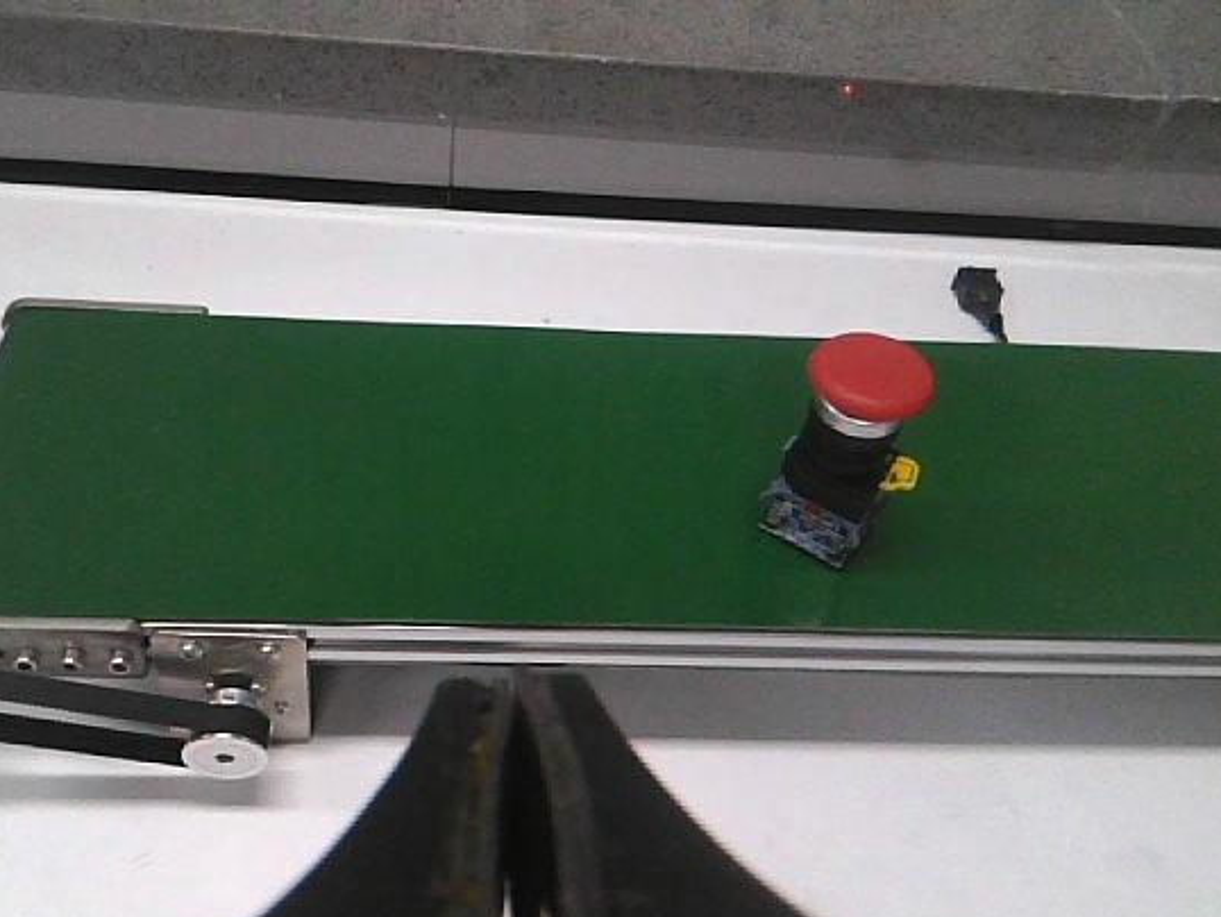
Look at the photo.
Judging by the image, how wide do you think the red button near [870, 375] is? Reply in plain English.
Just about 0.038 m.
